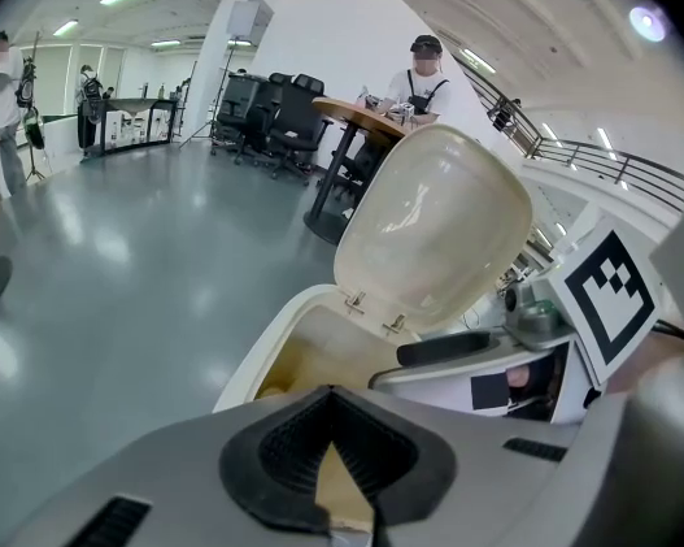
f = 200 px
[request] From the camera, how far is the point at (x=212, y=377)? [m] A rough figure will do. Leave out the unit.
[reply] 0.44
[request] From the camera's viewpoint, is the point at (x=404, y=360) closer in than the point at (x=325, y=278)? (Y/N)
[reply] Y
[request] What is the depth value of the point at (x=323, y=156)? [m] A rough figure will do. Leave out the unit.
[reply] 2.73
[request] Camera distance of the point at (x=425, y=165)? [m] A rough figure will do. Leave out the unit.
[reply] 0.18
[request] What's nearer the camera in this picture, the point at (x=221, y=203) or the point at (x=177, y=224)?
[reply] point at (x=177, y=224)
